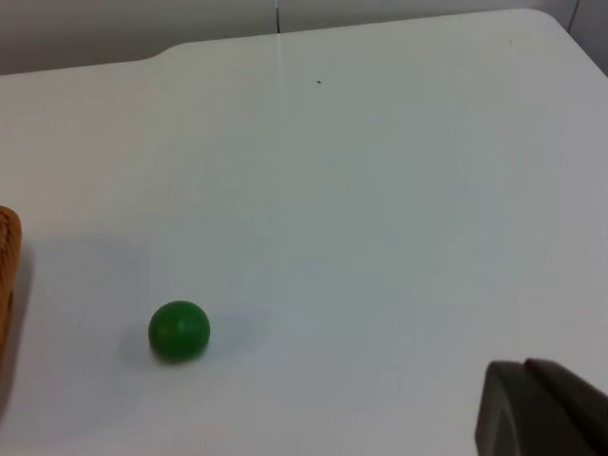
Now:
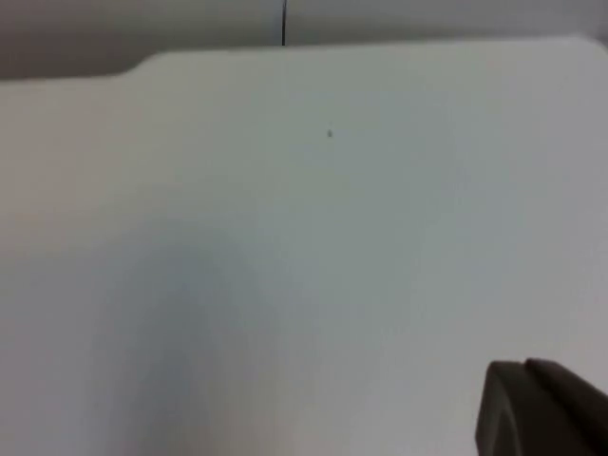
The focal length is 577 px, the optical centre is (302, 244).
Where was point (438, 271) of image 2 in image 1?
[417, 161]
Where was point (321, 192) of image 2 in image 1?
[314, 120]
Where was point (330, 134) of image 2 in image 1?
[319, 81]
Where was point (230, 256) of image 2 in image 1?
[240, 162]
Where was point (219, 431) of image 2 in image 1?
[236, 273]
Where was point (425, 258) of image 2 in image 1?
[405, 154]
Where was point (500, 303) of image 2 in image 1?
[473, 178]
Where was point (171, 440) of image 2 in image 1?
[194, 280]
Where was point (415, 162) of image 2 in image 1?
[392, 97]
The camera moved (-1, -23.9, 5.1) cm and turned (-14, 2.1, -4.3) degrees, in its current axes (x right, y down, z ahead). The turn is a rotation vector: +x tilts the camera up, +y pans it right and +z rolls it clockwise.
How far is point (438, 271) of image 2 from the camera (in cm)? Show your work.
Same point in image 1: (417, 161)
Lens distortion: small
Corrected for the turn = (417, 161) rotated by (14, -2.1, 4.3) degrees = (414, 19)
Shift in y = 19 − 271 = -252 px
Pixels from centre = 19 − 244 = -225 px
Depth = (focal length × move down − pixels from centre × move ahead) ÷ shift = (577 × (-23.9) − (-225) × 5.1) ÷ (-252) = (-13790.3 − (-1147.5)) ÷ (-252) = -12642.8 ÷ (-252) = 50.2 cm
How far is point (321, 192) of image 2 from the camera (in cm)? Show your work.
Same point in image 1: (314, 120)
Lens distortion: small
Corrected for the turn = (314, 120) rotated by (14, -2.1, 4.3) degrees = (309, -38)
Shift in y = -38 − 192 = -230 px
Pixels from centre = -38 − 244 = -282 px
Depth = (focal length × move down − pixels from centre × move ahead) ÷ shift = (577 × (-23.9) − (-282) × 5.1) ÷ (-230) = (-13790.3 − (-1438.2)) ÷ (-230) = -12352.1 ÷ (-230) = 53.7 cm
